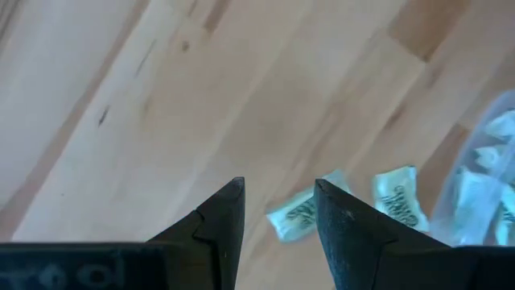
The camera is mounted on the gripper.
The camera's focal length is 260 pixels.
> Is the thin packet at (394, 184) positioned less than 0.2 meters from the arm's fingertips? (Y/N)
Y.
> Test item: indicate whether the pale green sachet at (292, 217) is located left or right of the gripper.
For the pale green sachet at (292, 217), it's right.
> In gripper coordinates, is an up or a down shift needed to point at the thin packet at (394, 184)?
In the gripper's own frame, pointing straight at the thin packet at (394, 184) requires the gripper to move down.
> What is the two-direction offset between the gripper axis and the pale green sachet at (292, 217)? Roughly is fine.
Move the gripper 1 centimeter to the right and 6 centimeters down.
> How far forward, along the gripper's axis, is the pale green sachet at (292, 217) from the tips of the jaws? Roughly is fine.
I'd say 6 centimeters.
